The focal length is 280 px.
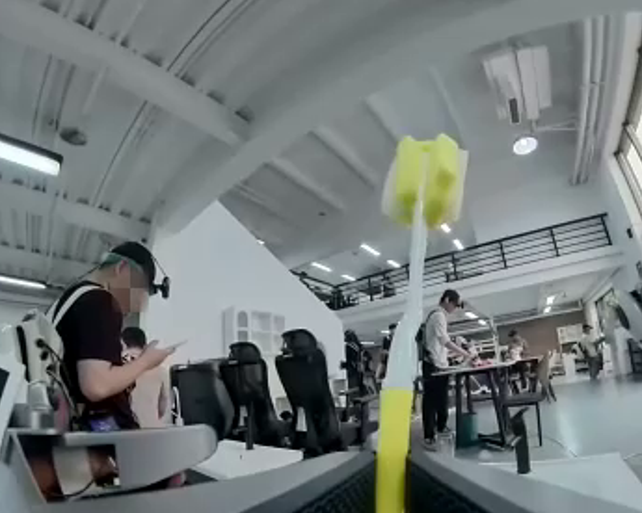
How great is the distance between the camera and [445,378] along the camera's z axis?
229.6 cm

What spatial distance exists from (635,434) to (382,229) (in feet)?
23.938

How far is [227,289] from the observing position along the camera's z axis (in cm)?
397.9

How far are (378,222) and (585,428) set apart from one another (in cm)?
707.0

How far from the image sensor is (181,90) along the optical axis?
1650 millimetres

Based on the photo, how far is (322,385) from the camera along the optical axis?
1.596m

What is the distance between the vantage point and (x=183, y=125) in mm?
2027

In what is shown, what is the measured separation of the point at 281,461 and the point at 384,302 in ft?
21.050

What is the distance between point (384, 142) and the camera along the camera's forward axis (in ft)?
21.303

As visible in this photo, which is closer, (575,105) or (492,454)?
(492,454)

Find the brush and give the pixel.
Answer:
(402, 348)

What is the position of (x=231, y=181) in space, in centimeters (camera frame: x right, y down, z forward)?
(-69.1, -58.3, 222.4)

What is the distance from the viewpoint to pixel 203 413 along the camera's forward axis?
2110 millimetres

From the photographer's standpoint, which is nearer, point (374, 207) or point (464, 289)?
point (464, 289)

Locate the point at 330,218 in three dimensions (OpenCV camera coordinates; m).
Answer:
(0.275, -1.207, 9.035)

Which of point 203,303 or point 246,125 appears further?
point 203,303

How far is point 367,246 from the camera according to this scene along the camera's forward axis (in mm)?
8695

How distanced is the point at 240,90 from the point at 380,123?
490.1cm
